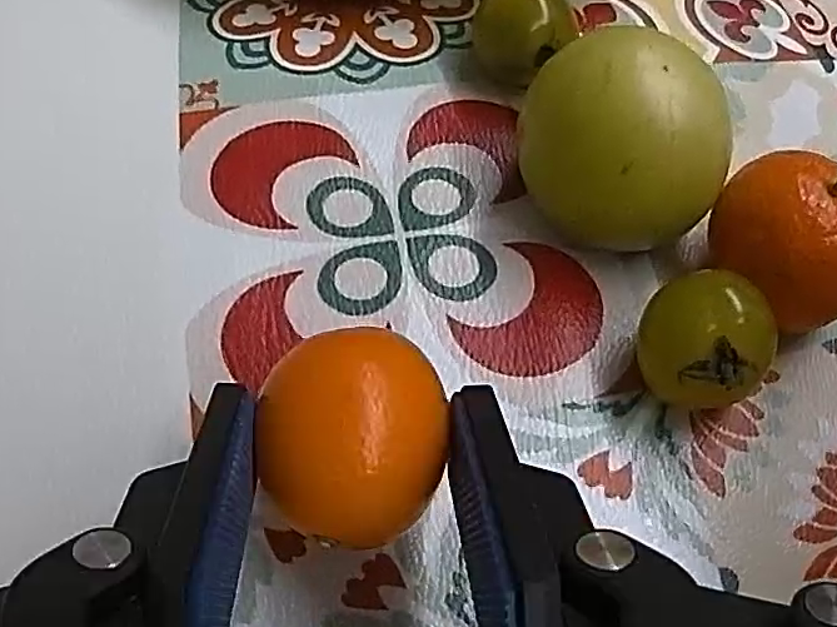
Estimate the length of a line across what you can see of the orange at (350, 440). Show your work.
Actual size ≈ 3.2 cm
Opposite edges: (350, 328), (350, 546)
Size in the image = 546 − 328 = 218 px
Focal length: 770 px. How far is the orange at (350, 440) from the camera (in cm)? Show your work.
Depth = focal length × actual size / size in the image = 770 × 3.2 / 218 = 11.3 cm
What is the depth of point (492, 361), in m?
0.15
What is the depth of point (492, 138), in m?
0.19
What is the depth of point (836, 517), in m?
0.13
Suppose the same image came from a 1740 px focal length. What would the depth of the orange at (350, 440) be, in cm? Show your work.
Depth = focal length × actual size / size in the image = 1740 × 3.2 / 218 = 25.5 cm
